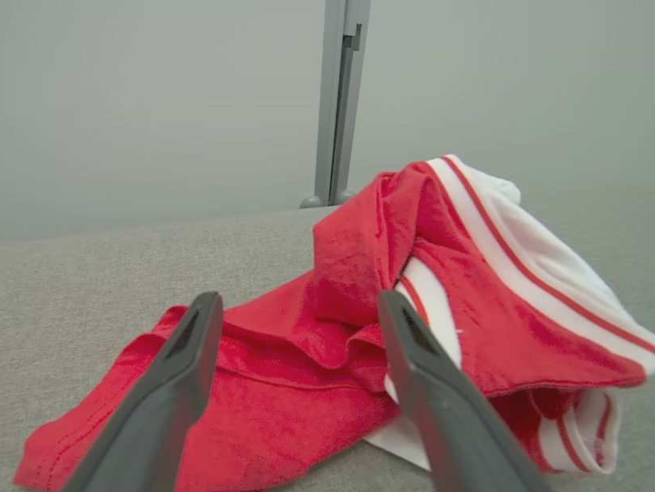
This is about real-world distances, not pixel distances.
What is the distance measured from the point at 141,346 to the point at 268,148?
1.581ft

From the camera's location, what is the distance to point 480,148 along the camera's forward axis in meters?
0.772

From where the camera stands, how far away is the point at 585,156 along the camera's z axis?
0.852m

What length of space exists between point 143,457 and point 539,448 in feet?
0.564

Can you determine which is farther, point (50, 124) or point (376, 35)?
point (376, 35)

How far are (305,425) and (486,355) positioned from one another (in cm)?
8.0

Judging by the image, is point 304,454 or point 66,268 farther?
point 66,268

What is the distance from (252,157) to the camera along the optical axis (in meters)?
0.630

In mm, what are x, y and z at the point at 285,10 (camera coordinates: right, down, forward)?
(-57, -313, 539)

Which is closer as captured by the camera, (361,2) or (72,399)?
(72,399)

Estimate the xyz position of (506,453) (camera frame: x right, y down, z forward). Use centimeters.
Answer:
(2.8, 3.3, 6.0)

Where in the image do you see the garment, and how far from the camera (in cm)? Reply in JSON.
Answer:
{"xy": [503, 321], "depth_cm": 16.2}

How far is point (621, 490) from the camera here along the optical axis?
6.65 inches

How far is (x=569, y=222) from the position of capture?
1.301 feet

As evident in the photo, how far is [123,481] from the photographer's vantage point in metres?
0.054

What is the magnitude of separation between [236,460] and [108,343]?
0.119 metres

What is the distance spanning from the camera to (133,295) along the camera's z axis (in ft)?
0.849

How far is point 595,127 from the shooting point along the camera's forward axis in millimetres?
815
